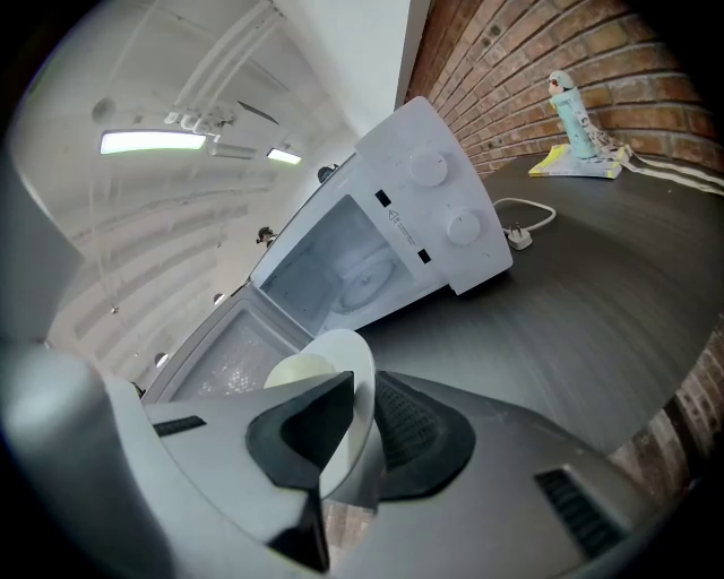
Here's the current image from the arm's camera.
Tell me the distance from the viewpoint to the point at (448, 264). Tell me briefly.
Roughly 0.215 m from the viewpoint.

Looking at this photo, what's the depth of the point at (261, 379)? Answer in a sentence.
It's 0.287 m away.

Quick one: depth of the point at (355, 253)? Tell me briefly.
Roughly 0.555 m from the viewpoint.

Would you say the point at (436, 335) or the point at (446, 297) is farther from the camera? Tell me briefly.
The point at (446, 297), by depth.

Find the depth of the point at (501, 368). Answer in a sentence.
It's about 0.142 m away.

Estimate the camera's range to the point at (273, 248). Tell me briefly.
Maybe 0.279 m.

